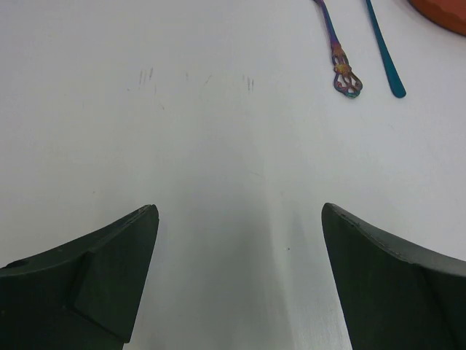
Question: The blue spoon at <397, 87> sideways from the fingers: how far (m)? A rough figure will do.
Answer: Right by 0.14 metres

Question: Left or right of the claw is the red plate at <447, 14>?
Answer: Right

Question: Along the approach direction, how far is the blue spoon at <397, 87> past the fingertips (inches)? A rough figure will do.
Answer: Around 6 inches

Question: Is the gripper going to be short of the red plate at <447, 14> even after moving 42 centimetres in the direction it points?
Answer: No

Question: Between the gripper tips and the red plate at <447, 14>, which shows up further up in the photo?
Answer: The red plate at <447, 14>

